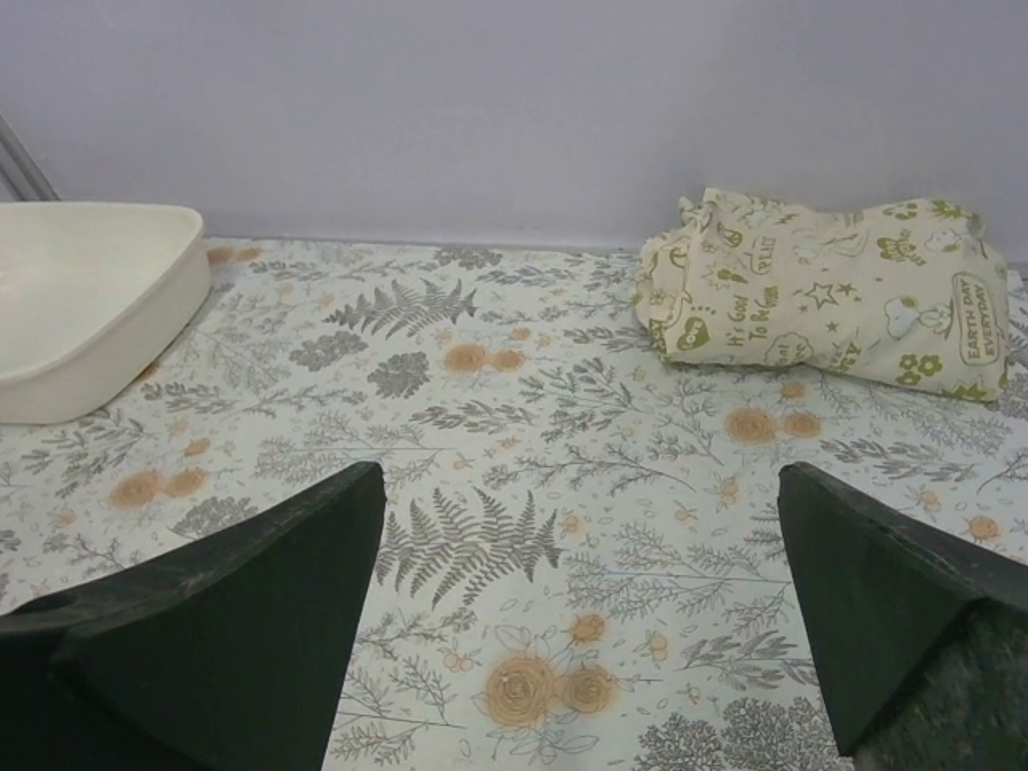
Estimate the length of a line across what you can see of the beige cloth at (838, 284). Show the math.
Real size ≈ 29.3 cm
Endpoints: (642, 259), (1007, 306)
Size in pixels = √((1007 − 642)² + (306 − 259)²) = 368 px
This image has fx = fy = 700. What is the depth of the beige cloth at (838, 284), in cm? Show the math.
Distance from the camera = focal length × real size / size in pixels = 700 × 29.3 / 368 = 55.7 cm
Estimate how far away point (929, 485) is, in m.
0.50
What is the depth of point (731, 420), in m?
0.56
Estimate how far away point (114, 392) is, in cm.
63.9
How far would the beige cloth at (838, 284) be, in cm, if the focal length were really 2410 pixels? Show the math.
Distance from the camera = focal length × real size / size in pixels = 2410 × 29.3 / 368 = 191.9 cm
